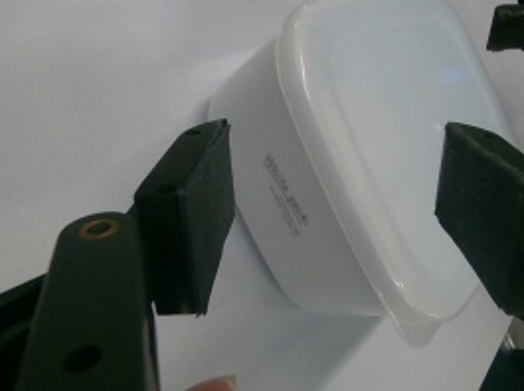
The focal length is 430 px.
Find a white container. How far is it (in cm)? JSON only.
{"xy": [339, 103], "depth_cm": 12.4}
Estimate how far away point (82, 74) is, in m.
0.14
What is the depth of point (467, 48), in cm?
19.8
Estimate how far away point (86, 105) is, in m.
0.14
